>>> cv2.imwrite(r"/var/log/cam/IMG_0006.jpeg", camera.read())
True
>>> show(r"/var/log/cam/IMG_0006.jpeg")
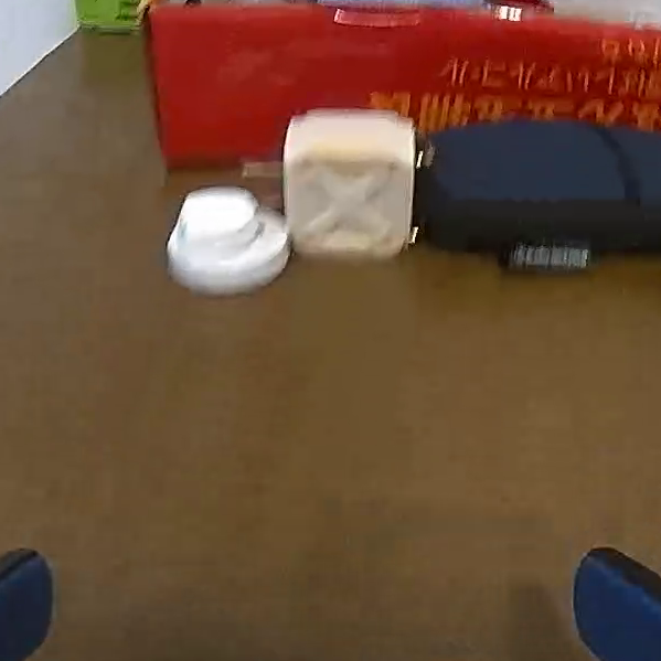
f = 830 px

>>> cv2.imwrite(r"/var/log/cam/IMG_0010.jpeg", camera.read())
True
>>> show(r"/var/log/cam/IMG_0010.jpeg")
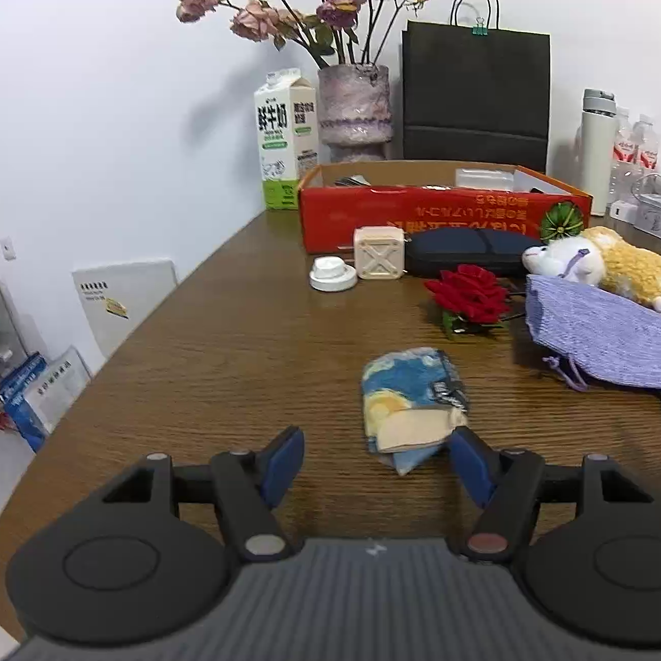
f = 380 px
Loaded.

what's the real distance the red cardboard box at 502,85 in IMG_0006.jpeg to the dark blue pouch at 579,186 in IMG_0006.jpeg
67 millimeters
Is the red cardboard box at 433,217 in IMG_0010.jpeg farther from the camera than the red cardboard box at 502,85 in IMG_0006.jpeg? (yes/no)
yes
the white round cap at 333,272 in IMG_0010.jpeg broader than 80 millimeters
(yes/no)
no
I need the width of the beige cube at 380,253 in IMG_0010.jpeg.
44 millimeters
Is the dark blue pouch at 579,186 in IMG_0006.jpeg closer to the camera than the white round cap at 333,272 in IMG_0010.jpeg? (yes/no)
yes
